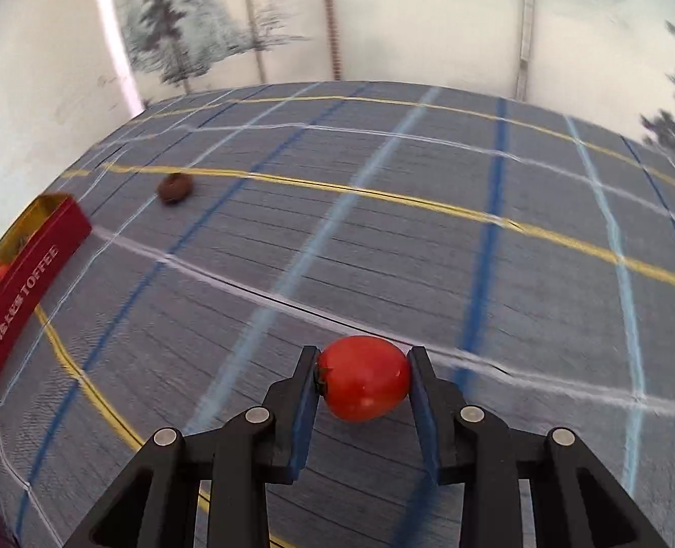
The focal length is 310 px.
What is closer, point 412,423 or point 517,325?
point 412,423

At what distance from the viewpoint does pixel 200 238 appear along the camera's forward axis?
223 millimetres

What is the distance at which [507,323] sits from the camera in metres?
0.14

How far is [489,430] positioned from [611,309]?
14.3 cm

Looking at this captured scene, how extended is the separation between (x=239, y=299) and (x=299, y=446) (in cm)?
11.8

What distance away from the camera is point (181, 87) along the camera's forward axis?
4.105 ft

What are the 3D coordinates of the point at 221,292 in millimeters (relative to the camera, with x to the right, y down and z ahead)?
(-72, 11, 184)

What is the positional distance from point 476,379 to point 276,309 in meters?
0.11

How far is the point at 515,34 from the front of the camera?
0.47 metres

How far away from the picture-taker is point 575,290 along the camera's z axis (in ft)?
0.48

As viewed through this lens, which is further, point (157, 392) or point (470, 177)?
point (470, 177)

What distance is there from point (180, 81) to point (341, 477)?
5.702 feet

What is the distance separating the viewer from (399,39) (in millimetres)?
620

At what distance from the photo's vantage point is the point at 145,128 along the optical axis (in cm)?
50.8

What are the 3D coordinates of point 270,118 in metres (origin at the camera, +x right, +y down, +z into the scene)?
(-0.092, -0.206, 0.375)

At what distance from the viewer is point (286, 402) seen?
8.5 cm

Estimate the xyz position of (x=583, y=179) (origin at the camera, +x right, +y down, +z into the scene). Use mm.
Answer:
(233, -93, 222)

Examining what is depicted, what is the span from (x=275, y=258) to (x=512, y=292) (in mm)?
144

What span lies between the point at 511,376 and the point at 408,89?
1.433 ft

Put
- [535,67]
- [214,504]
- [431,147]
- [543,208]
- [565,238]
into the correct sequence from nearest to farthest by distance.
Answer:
[214,504], [565,238], [543,208], [431,147], [535,67]

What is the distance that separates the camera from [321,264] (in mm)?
188

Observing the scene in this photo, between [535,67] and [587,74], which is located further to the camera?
[535,67]

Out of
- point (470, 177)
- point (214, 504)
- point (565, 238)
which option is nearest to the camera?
point (214, 504)
